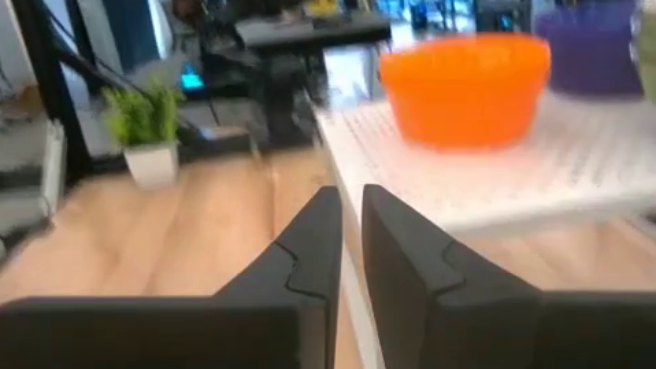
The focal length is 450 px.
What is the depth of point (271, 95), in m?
0.770
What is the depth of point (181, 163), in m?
0.764
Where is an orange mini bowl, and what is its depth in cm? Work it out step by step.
Location: (464, 82)
Endpoints: (386, 90), (541, 90)
Size in pixels = 541 - 386 = 155 px
Real size: about 10.2 cm
Distance = focal length * real size / size in pixels = 450 * 10.2 / 155 = 29.6 cm
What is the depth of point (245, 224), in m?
0.552
